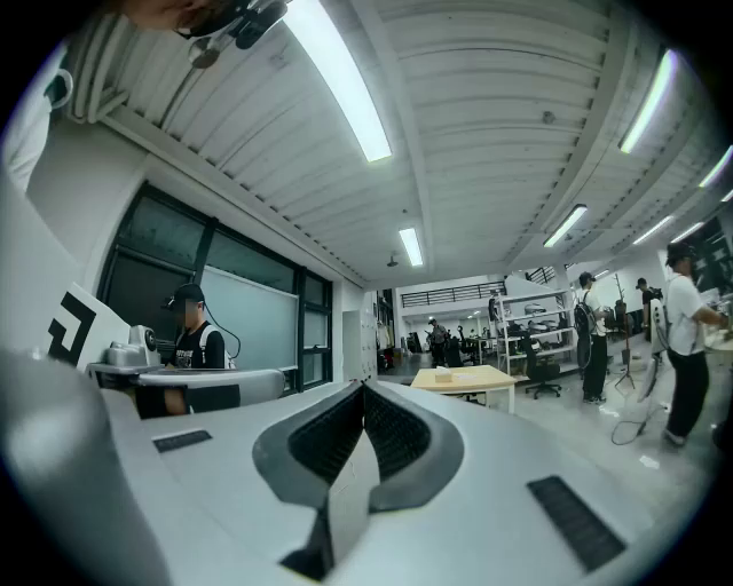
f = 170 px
I need the actual distance from the spot at pixel [509, 359] to the spot at pixel [446, 319], not the on-screen one. I need it in meters. Round it.
=> Roughly 3.6 m
In three-dimensional space, how far apart are the spot at pixel [325, 211] and the spot at pixel [455, 208] (meters)? Round it.
=> Roughly 1.7 m
Which lies at a shorter distance from the camera: the spot at pixel [325, 211] or the spot at pixel [464, 262]?
=> The spot at pixel [325, 211]
Depth estimate for the spot at pixel [509, 359], please. I need it in meters. Round it.
=> Roughly 2.7 m
Work out whether the spot at pixel [494, 222] or the spot at pixel [446, 319] is the more distant one.
=> The spot at pixel [446, 319]
Along the optical axis, what's the offset from the spot at pixel [455, 208] to the spot at pixel [446, 254] (meters)? Round it.
=> Roughly 1.3 m
